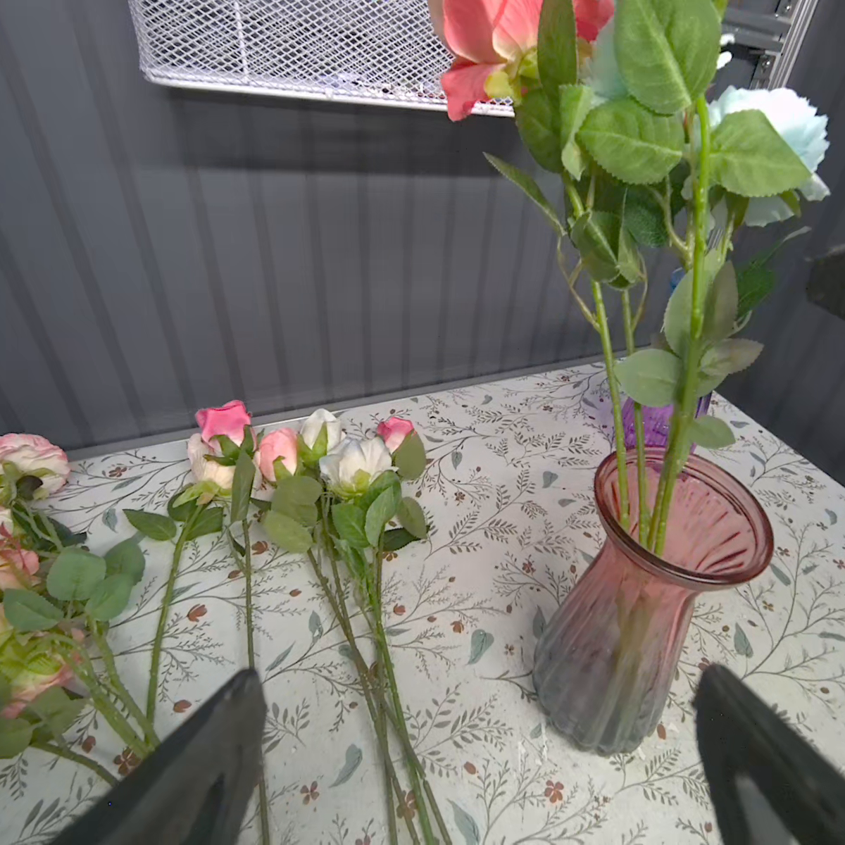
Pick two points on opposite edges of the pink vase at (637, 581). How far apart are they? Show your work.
True size ≈ 21.7 cm
Endpoints: (546, 713), (717, 467)
Size in pixels = √((717 − 546)² + (713 − 467)²) = 300 px
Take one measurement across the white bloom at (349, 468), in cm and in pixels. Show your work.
True size ≈ 7.1 cm
Endpoints: (328, 485), (384, 442)
Size in pixels = √((384 − 328)² + (485 − 442)²) = 71 px
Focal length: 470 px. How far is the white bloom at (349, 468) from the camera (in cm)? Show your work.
Distance = focal length × true size ÷ size in pixels = 470 × 7.1 ÷ 71 = 47.0 cm
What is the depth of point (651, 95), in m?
0.218
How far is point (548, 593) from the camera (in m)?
0.470
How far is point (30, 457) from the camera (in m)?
0.433
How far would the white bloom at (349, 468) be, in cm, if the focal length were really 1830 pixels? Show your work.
Distance = focal length × true size ÷ size in pixels = 1830 × 7.1 ÷ 71 = 183.0 cm
